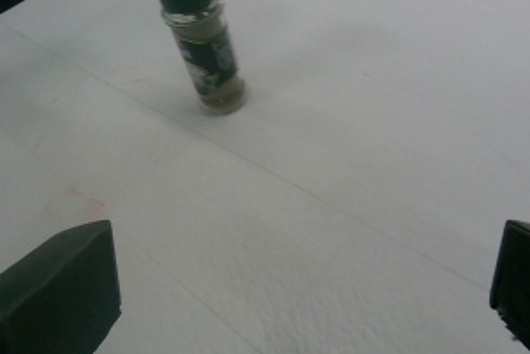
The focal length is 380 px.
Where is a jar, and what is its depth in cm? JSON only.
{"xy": [210, 69], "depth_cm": 26.8}
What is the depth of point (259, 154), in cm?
27.0
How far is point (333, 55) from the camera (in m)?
0.320
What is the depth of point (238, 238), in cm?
23.4
